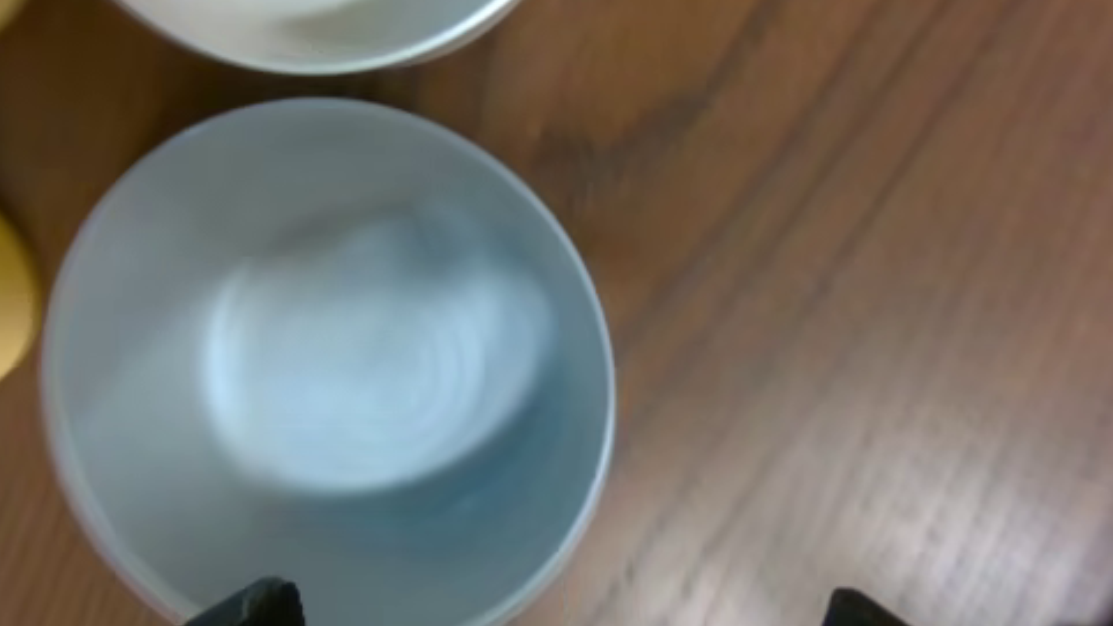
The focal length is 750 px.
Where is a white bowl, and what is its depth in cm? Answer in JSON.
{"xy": [331, 373], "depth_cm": 19.9}
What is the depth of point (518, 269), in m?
0.193
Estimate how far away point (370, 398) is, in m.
0.200
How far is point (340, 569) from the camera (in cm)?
19.0
